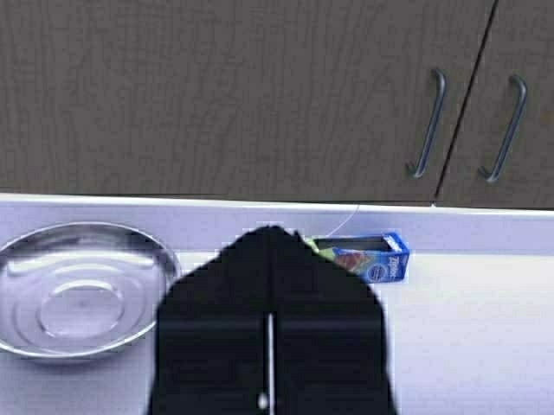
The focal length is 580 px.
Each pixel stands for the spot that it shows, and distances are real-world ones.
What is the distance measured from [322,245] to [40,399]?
1.535ft

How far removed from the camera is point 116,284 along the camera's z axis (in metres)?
0.853

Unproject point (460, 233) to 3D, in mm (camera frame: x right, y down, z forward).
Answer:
(326, 33, 1008)

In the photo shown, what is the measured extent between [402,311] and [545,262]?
352 mm

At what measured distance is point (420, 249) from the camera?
1015 mm

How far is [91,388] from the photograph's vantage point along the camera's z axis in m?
0.715

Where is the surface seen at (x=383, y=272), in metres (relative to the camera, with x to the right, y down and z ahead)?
(0.177, 0.096, 0.939)

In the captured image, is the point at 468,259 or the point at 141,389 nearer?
the point at 141,389

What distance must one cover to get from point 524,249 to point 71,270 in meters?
0.787

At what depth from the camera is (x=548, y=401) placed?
784 millimetres

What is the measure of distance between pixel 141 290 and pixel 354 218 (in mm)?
363

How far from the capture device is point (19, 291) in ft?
2.643

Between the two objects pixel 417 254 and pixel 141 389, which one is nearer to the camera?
pixel 141 389

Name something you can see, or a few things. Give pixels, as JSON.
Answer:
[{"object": "cabinet", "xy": [260, 96]}]

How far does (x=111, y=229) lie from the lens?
880mm

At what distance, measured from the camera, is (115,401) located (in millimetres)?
702

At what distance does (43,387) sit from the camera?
707mm
